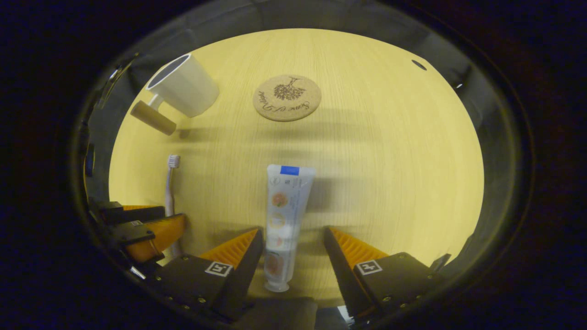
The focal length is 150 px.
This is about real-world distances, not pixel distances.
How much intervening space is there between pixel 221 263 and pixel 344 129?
0.182 metres

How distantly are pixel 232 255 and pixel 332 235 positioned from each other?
88 millimetres

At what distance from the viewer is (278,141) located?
155 mm

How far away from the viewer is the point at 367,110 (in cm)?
16.0

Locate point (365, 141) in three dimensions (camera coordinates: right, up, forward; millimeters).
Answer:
(80, 35, 152)

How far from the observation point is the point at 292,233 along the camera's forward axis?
124mm

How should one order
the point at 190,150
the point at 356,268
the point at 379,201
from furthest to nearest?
the point at 190,150
the point at 379,201
the point at 356,268

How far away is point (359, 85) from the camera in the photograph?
0.170m

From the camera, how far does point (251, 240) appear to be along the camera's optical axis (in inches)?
4.39

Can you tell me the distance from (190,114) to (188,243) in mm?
205

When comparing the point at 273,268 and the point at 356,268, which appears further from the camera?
the point at 273,268

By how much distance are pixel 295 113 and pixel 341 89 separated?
83 millimetres

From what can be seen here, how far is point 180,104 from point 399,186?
29.1 centimetres

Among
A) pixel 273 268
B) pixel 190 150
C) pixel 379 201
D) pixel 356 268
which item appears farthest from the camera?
pixel 190 150

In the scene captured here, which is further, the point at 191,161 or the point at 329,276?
the point at 191,161

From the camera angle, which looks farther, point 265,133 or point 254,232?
point 265,133

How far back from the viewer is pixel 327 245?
11.9 centimetres

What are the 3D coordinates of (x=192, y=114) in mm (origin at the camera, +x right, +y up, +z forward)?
(-145, 88, 160)

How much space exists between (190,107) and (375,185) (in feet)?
0.824

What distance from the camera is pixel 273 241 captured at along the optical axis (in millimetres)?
123

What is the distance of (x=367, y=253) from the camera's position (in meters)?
0.084

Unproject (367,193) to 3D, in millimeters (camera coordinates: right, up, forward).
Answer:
(77, -30, 141)

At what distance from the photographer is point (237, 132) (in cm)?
15.9
